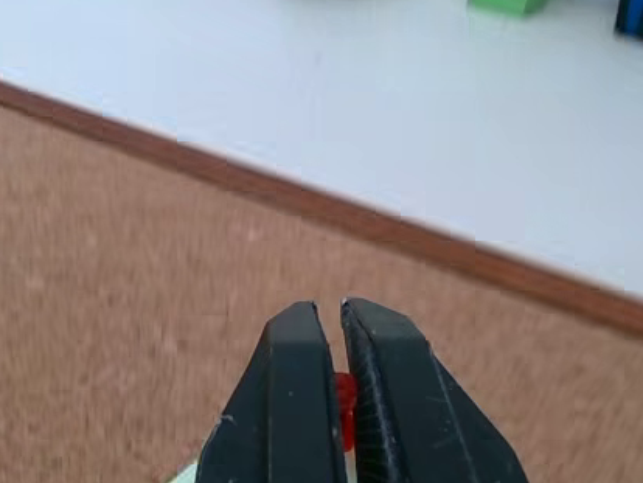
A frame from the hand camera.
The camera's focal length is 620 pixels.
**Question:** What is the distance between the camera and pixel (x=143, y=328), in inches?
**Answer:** 6.9

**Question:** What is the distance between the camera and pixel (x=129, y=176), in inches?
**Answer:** 9.5

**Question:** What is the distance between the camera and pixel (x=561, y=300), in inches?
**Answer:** 7.8

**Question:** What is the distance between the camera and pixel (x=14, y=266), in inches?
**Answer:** 7.6

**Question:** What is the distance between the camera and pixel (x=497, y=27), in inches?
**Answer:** 17.9

